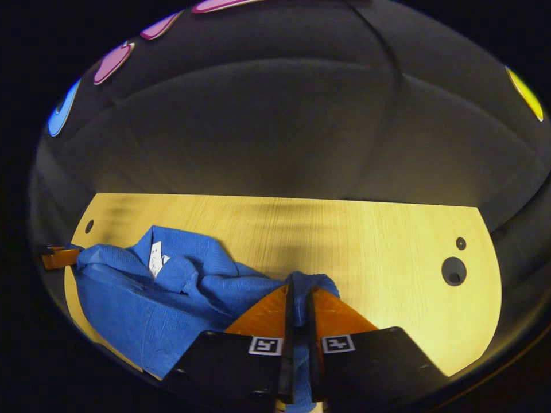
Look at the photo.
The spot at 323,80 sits 13.8 cm from the camera.
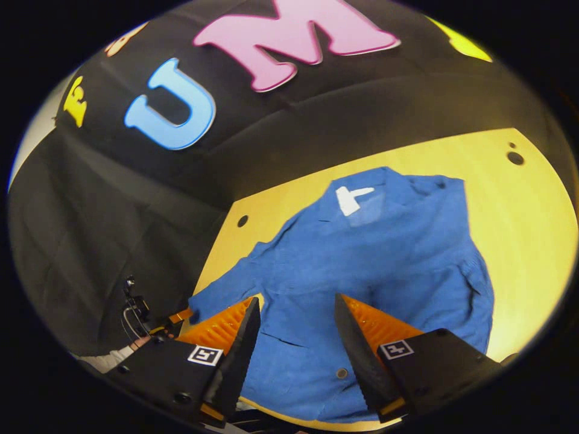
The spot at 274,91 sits 36.9 cm from the camera.
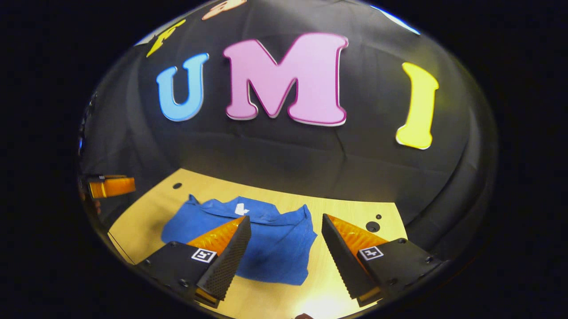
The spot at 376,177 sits 43.6 cm from the camera.
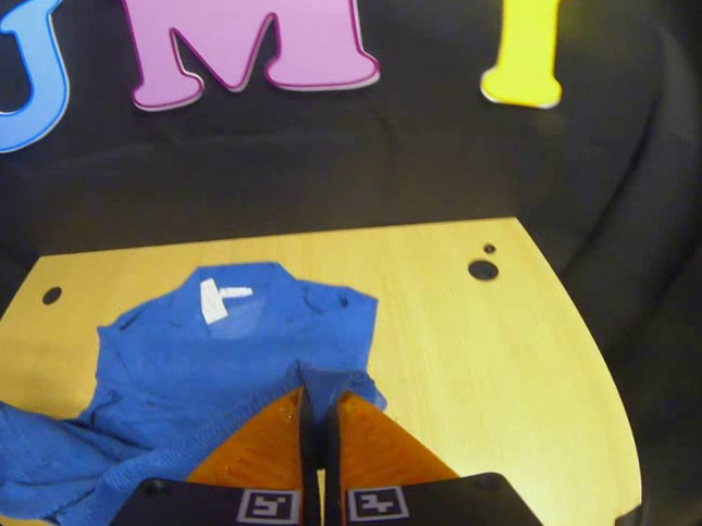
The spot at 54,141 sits 41.2 cm from the camera.
